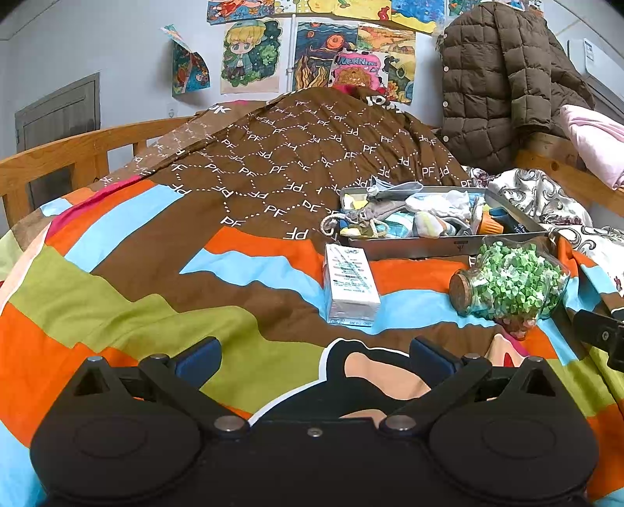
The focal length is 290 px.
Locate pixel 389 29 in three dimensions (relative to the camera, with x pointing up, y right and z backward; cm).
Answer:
(106.0, 32.5, -93.7)

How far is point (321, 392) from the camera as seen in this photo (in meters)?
0.207

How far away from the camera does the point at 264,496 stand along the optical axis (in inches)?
1.53

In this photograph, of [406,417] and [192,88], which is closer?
[406,417]

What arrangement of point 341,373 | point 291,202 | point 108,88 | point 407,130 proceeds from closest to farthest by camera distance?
point 341,373, point 291,202, point 407,130, point 108,88

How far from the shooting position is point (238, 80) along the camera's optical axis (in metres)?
1.074

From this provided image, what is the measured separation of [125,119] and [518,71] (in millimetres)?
1697

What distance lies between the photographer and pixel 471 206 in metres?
0.584

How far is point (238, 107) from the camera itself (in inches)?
39.37

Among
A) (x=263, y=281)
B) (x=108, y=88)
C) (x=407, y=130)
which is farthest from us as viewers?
(x=108, y=88)

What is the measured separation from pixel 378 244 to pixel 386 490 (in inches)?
15.21

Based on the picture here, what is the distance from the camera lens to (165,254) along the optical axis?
0.303 metres

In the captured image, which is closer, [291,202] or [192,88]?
[291,202]

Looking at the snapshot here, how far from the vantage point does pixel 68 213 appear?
0.253 meters

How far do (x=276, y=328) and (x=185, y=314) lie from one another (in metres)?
0.082

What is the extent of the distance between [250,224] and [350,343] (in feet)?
0.835

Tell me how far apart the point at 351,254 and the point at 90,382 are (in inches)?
13.22

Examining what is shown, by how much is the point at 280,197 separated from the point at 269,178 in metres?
0.075

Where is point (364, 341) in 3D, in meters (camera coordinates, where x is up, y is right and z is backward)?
(-0.071, 0.048, -0.283)

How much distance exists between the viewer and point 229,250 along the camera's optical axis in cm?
36.9

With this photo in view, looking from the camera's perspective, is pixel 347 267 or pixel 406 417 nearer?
pixel 406 417

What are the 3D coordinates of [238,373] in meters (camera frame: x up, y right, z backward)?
(-0.079, -0.059, -0.210)

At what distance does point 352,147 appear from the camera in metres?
0.703
